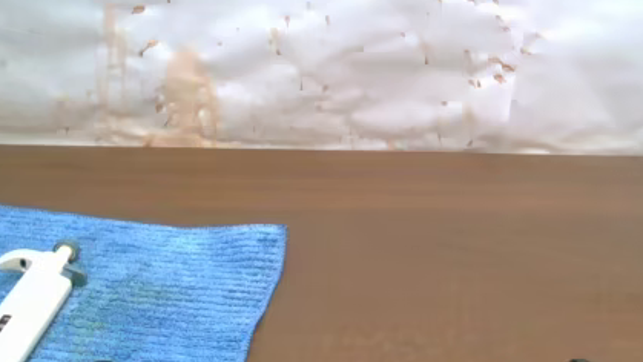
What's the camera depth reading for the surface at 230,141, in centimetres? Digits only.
60.6
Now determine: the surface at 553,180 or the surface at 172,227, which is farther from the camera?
surface at 553,180
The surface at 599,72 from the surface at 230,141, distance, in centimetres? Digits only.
44.9
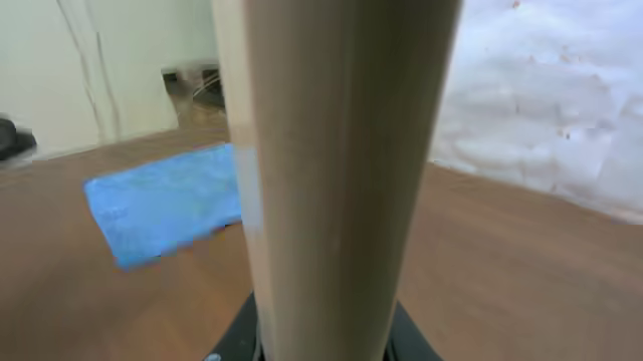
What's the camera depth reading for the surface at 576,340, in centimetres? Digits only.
25.3
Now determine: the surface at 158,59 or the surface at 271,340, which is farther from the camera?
surface at 158,59
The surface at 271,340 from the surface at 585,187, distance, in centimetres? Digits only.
50.3
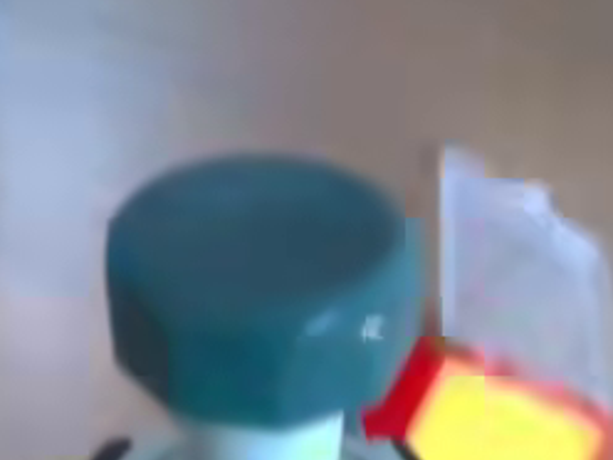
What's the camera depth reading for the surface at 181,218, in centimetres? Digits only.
7.0
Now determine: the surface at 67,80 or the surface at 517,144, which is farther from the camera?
surface at 517,144
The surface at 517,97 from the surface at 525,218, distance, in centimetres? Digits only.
5.8
